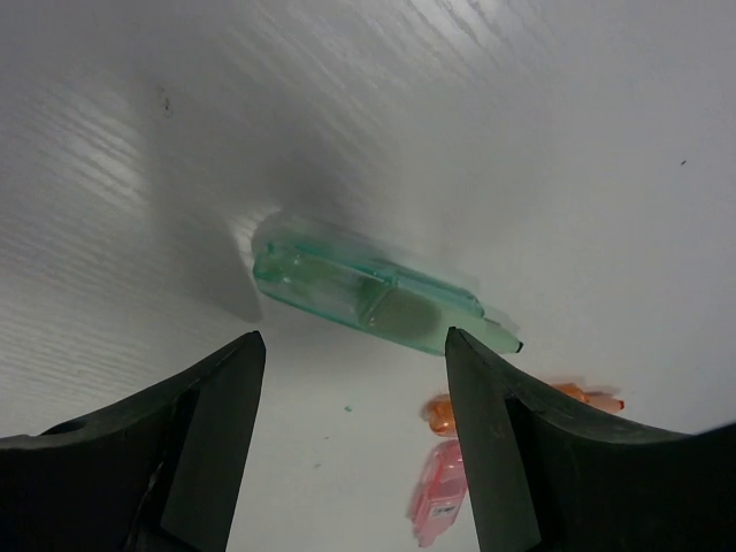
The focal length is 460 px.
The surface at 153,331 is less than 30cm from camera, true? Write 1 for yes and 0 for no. 1
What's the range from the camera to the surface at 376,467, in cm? about 25.0cm
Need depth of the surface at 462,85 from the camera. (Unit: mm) about 123mm
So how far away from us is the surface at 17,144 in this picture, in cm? about 10.5cm
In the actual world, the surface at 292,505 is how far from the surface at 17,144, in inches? about 8.8in
